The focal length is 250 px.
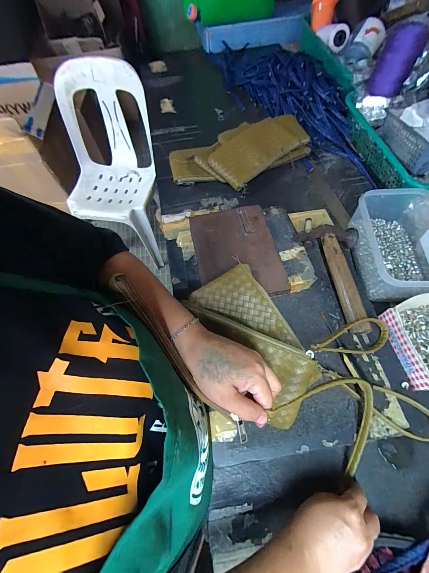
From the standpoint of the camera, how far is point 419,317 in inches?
16.41

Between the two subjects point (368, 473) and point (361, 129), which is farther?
point (361, 129)

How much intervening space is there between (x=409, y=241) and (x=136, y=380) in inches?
22.01

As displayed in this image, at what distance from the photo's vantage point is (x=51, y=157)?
1.364 m

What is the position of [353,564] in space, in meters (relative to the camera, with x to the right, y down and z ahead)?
(0.141, 0.283, 0.252)

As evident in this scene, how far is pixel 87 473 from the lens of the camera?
16.1 cm

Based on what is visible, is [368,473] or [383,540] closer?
[383,540]

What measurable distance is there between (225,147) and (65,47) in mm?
2200

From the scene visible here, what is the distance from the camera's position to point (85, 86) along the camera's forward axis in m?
1.082

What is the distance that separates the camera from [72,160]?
1405 mm

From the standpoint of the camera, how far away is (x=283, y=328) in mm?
376

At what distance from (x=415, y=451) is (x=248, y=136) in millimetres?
660

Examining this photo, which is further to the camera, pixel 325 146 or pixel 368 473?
pixel 325 146

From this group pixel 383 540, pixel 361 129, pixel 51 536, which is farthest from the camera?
pixel 361 129

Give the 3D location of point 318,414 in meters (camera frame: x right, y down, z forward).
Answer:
(0.148, 0.183, 0.357)

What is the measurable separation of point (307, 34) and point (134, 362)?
1.063m

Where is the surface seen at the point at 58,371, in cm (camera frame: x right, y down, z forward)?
(-10.1, 5.5, 16.0)

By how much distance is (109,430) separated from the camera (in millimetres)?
173

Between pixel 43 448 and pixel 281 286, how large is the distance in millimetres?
333

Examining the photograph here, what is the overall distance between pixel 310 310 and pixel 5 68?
1900 millimetres

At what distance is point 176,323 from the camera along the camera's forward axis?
0.892ft

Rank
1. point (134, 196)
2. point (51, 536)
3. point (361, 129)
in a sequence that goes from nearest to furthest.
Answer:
point (51, 536), point (361, 129), point (134, 196)

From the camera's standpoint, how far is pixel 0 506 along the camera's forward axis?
4.99 inches
